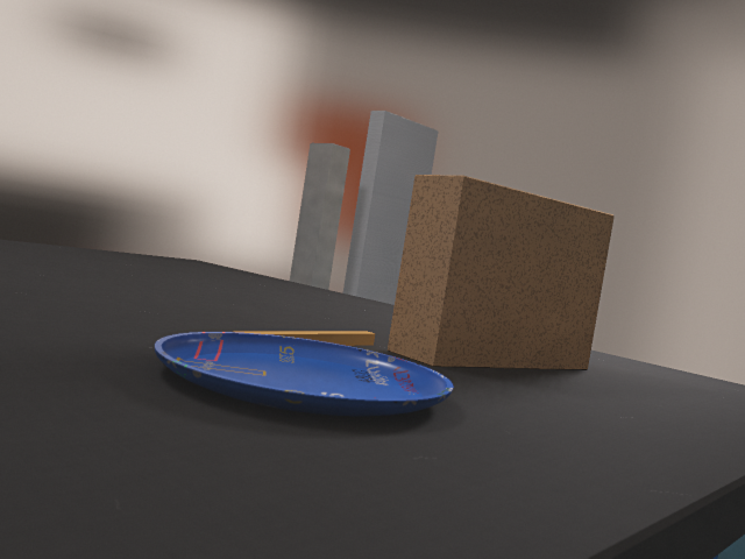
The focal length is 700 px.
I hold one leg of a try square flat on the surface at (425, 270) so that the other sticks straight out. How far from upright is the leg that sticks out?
90 degrees

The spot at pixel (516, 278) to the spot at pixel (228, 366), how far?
238 millimetres

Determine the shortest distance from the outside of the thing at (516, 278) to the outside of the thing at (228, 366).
67 millimetres

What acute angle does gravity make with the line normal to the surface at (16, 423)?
0 degrees

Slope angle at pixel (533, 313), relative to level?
90 degrees

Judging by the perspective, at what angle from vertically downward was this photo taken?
87 degrees

